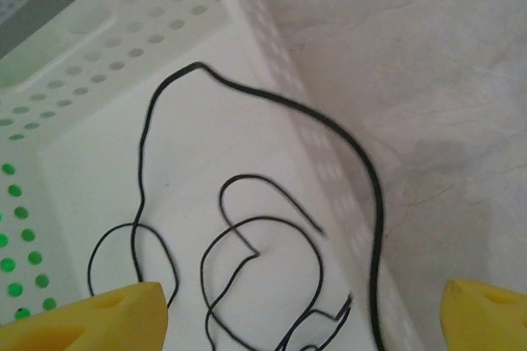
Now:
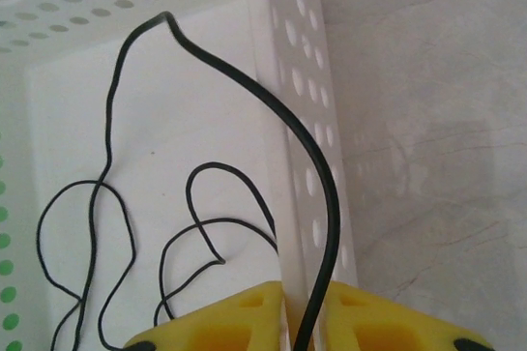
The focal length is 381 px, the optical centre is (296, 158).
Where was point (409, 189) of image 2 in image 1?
[384, 159]
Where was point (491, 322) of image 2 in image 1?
[450, 266]
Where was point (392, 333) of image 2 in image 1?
on the gripper
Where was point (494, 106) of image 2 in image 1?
[451, 91]
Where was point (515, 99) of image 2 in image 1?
[468, 85]
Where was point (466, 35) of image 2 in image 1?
[429, 34]
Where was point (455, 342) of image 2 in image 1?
on the gripper
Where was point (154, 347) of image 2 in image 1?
on the gripper
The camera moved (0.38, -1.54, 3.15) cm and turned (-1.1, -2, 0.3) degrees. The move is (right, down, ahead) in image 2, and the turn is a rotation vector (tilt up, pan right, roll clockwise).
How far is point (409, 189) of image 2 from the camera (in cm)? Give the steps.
Same point in image 1: (384, 159)
Lens distortion: small
Without the rotation = (384, 159) rotated by (1.1, 2, -0.3) degrees = (398, 151)
Shift in y = 151 - 189 = -38 px
Pixels from centre = 151 - 158 = -7 px
Depth = (focal length * move down - pixels from centre * move ahead) / shift = (381 * (-1.54) - (-7) * 3.15) / (-38) = (-586.74 - (-22.05)) / (-38) = -564.69 / (-38) = 14.9 cm
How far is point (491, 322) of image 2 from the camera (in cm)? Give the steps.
Same point in image 1: (450, 266)
Lens distortion: small
Without the rotation = (450, 266) rotated by (1.1, 2, -0.3) degrees = (465, 259)
Shift in y = 259 - 322 = -63 px
Pixels from centre = 259 - 158 = 101 px
Depth = (focal length * move down - pixels from centre * move ahead) / shift = (381 * (-1.54) - 101 * 3.15) / (-63) = (-586.74 - 318.15) / (-63) = -904.89 / (-63) = 14.4 cm
